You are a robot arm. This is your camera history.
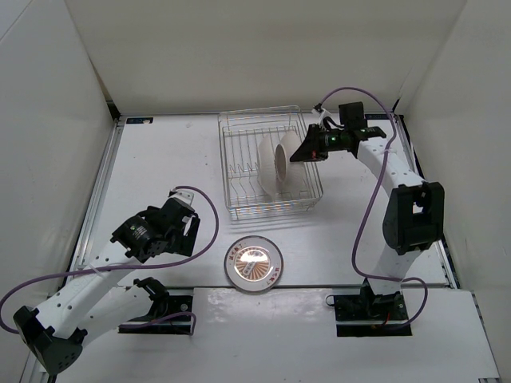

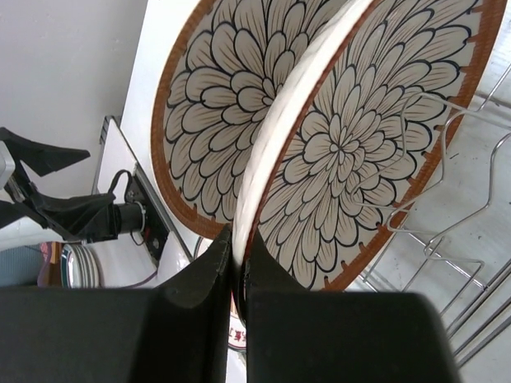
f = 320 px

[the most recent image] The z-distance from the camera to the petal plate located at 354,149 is 185 mm.
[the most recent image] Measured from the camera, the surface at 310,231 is 195 mm away.
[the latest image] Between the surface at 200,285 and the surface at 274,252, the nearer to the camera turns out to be the surface at 200,285.
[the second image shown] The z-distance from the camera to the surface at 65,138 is 825 mm.
